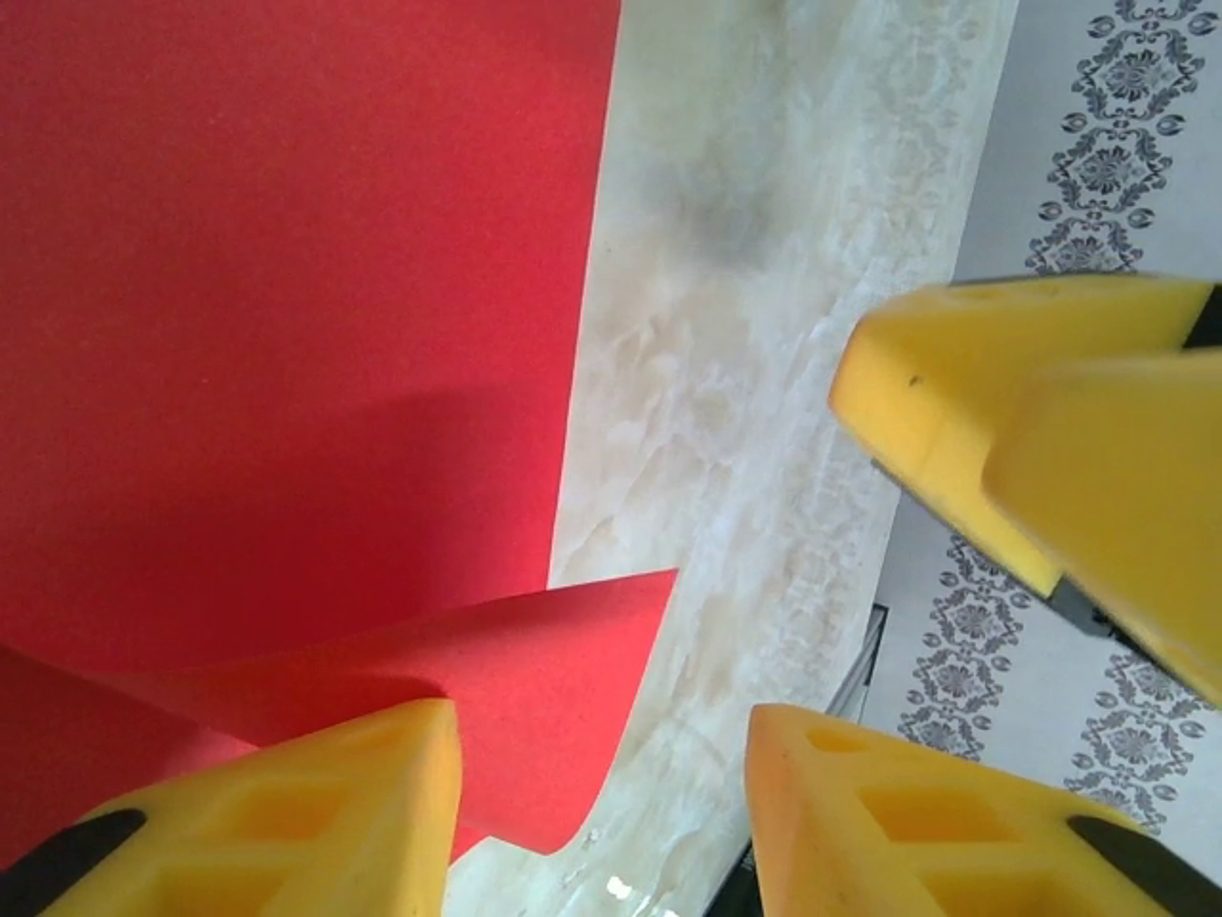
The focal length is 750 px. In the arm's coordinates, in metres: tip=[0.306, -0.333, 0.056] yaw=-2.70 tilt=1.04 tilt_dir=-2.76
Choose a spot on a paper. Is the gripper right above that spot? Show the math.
Paper: pixel (554, 669)
Spot straight below the gripper: (515, 696)
Error right in the picture ≈ 0.006 m
Error up in the picture ≈ 0.001 m
Picture right, in the arm's axes = (cos(yaw), sin(yaw)) = (cos(-2.70), sin(-2.70)) = (-0.904, -0.427)
Picture up, in the arm's axes = (-sin(yaw), cos(yaw)) = (0.427, -0.904)
Move = error right * picture right + error up * picture up = 0.006 * (-0.904, -0.427) + 0.001 * (0.427, -0.904) = (-0.005, -0.003) m
New position = tip + move = (0.306, -0.333) + (-0.005, -0.003) = (0.301, -0.336) m
Length of the move = sqrt((-0.005)^2 + (-0.003)^2) = 0.006 m
Lined up (within 0.02 m)? 0.006 < 0.02, so yes
